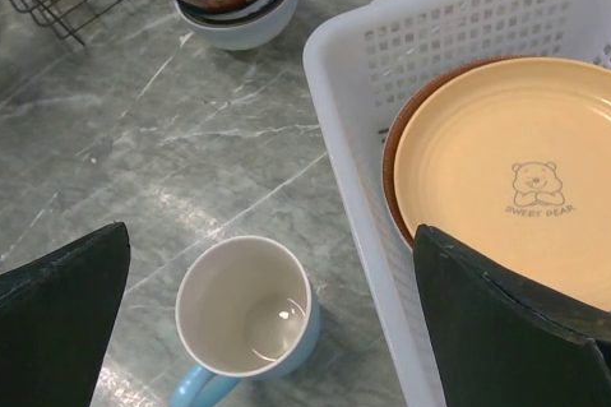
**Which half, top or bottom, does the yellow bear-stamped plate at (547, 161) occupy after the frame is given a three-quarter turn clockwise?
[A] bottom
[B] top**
B

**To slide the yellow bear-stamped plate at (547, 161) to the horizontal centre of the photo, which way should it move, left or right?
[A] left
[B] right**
A

